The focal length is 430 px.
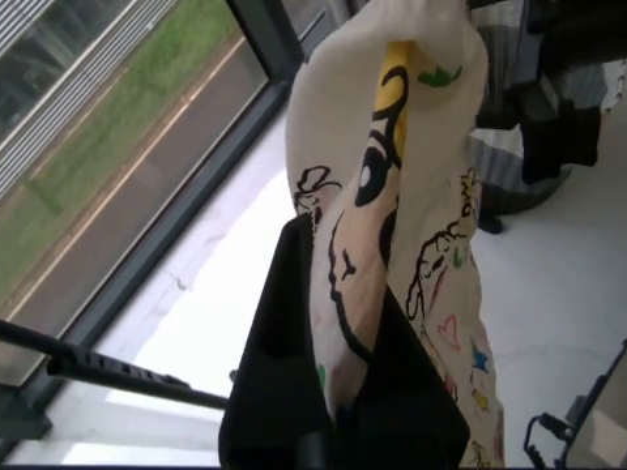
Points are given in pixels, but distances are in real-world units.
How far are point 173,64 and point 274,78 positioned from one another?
0.395 metres

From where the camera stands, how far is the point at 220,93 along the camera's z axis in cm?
143.4

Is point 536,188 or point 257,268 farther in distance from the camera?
point 257,268

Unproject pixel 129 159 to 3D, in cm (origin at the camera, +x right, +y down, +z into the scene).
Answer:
(-55.4, -22.6, 124.4)

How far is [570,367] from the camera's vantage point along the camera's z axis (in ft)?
3.295

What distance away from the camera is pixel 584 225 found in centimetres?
113.7

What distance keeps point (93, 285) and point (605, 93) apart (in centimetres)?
137.9

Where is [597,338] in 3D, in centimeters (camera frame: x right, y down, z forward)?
(63.9, 23.5, 101.8)

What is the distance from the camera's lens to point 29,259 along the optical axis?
1104 millimetres

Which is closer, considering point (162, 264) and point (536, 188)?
point (536, 188)

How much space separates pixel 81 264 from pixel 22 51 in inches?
23.58

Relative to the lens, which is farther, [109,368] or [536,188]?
[536,188]

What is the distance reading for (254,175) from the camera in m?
1.453

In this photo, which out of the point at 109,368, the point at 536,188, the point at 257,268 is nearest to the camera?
the point at 109,368

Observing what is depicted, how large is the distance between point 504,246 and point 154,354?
1.033m

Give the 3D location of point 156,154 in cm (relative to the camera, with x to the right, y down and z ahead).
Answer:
(-49.9, -25.4, 131.4)

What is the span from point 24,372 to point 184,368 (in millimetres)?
494

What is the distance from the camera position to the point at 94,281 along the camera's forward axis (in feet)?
4.233

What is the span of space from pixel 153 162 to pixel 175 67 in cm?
29.8

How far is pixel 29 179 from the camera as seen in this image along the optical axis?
1034 millimetres

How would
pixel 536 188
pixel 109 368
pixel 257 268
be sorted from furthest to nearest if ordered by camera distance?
pixel 257 268, pixel 536 188, pixel 109 368

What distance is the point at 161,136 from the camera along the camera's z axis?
1.305 meters

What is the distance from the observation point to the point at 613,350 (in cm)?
100.2
